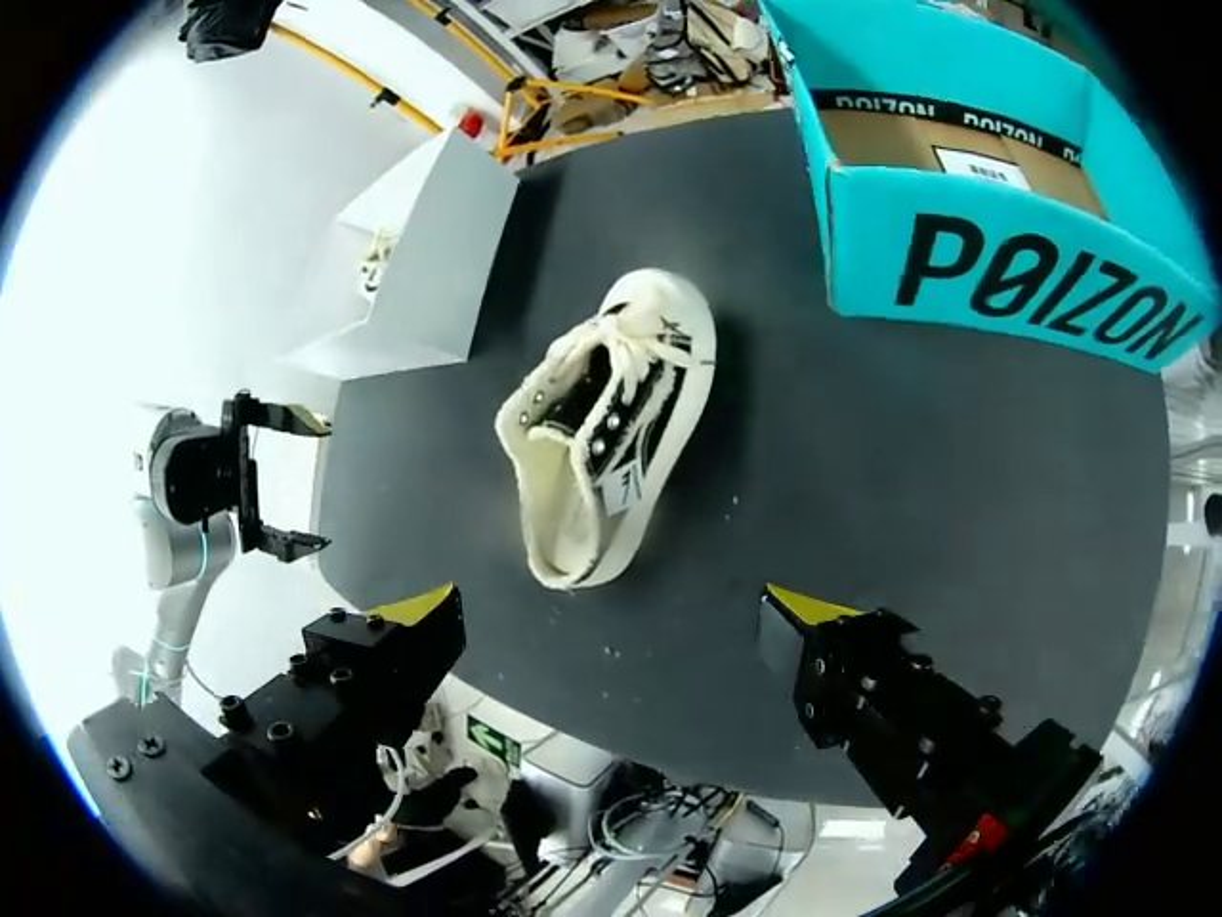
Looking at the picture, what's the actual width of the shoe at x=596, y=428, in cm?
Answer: About 12.3 cm, judging by the image.
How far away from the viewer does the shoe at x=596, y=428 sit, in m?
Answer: 0.236 m or so.
